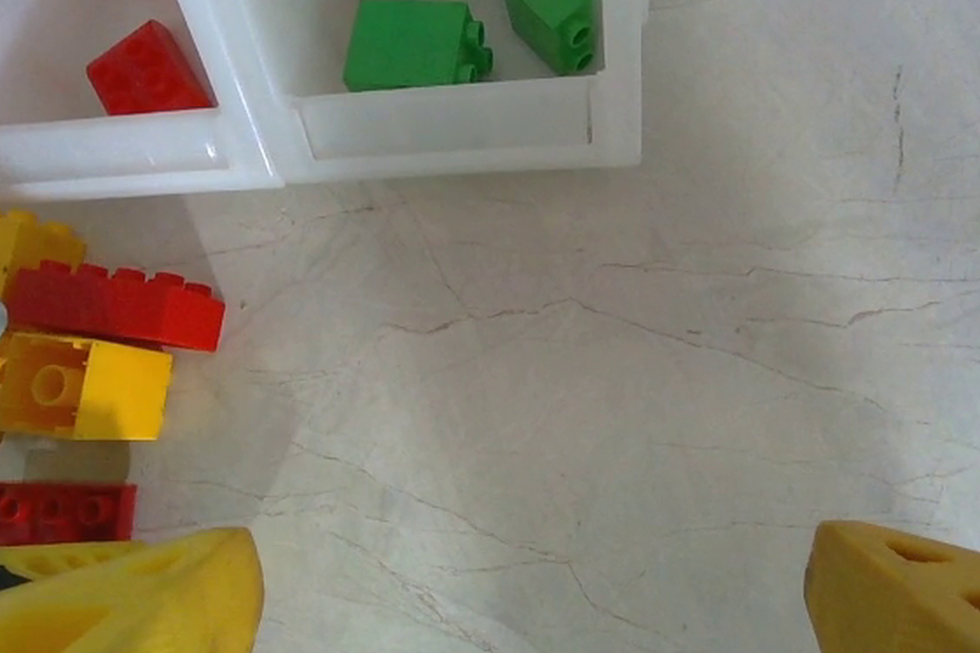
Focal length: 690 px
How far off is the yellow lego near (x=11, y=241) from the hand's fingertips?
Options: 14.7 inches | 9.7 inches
9.7 inches
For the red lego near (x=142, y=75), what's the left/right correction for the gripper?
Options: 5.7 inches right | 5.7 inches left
5.7 inches left
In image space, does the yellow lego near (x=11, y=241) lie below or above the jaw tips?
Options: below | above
above
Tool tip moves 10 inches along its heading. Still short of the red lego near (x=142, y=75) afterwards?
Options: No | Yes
No
